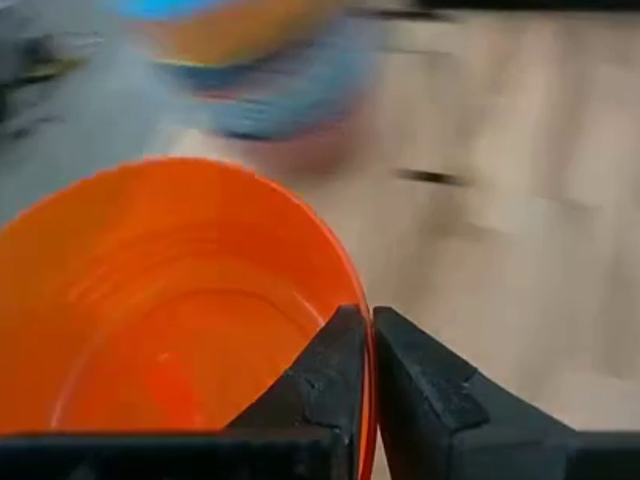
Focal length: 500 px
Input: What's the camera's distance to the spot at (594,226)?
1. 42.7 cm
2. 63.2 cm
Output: 1. 42.7 cm
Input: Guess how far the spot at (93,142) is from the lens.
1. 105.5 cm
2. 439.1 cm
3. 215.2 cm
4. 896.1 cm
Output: 3. 215.2 cm
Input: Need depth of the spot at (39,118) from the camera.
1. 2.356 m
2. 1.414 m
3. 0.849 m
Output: 1. 2.356 m
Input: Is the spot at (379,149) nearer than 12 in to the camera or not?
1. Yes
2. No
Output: 2. No
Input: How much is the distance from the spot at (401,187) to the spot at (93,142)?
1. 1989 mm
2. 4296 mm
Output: 1. 1989 mm
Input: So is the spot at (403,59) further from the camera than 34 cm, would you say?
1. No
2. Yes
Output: 2. Yes
